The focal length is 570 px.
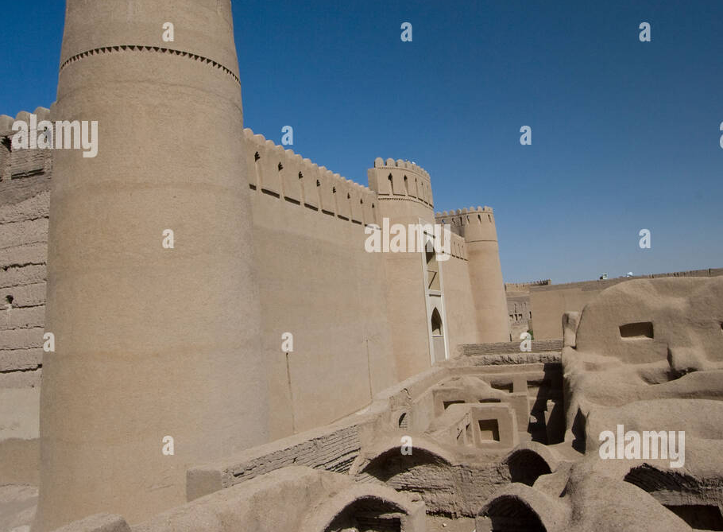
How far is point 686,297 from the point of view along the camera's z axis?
27.9ft

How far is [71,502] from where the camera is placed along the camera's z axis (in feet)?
23.6

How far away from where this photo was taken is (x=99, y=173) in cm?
766

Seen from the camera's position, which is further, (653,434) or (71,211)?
(71,211)

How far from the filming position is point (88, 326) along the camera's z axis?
24.3ft

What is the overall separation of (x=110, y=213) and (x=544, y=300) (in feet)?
42.0

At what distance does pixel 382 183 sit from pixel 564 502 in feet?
47.5

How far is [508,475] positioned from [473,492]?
0.58m

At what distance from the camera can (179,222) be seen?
7.71 m

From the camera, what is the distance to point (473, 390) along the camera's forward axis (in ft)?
40.4

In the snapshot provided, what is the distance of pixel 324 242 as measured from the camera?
1393cm

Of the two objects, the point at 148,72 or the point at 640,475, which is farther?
the point at 148,72

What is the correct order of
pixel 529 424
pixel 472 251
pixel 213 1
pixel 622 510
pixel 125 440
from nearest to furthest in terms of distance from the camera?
pixel 622 510
pixel 125 440
pixel 213 1
pixel 529 424
pixel 472 251

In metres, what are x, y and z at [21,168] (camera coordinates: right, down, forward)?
(-6.01, -1.71, 10.71)

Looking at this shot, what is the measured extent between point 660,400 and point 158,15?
26.6ft

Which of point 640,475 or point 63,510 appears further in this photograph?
point 63,510

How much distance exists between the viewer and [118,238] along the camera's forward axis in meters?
7.49

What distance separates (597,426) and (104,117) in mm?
7288

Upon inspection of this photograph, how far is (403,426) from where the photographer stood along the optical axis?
10.0m

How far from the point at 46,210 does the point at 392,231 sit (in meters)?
10.2

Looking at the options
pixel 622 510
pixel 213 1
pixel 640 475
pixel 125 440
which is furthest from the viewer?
pixel 213 1

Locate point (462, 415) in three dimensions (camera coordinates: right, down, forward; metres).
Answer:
(1.93, 2.84, 10.66)

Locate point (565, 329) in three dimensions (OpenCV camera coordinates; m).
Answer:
(4.54, 1.42, 12.35)
